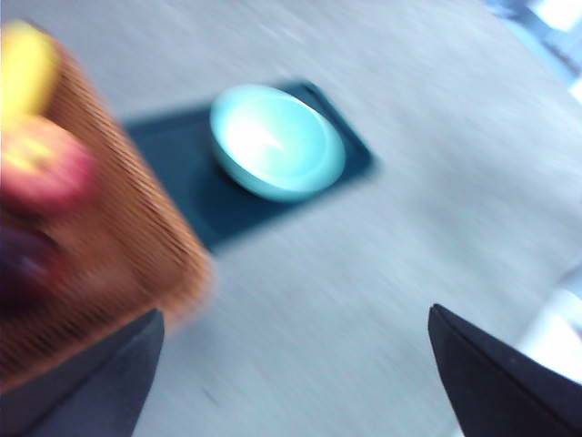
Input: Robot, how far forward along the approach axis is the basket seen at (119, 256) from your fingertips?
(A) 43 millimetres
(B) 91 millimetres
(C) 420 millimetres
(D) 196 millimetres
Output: (D)
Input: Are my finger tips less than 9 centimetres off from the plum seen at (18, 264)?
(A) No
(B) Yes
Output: (A)
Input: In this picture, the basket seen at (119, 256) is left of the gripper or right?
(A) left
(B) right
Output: (A)
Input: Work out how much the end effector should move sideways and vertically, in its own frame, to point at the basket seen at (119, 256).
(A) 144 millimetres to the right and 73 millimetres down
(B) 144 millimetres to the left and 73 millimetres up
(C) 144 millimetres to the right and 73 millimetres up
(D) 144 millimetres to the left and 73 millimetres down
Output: (D)
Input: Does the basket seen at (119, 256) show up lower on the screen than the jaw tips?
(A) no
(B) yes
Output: (A)
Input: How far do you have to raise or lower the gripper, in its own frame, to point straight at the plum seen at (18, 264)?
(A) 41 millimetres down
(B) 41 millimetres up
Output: (A)
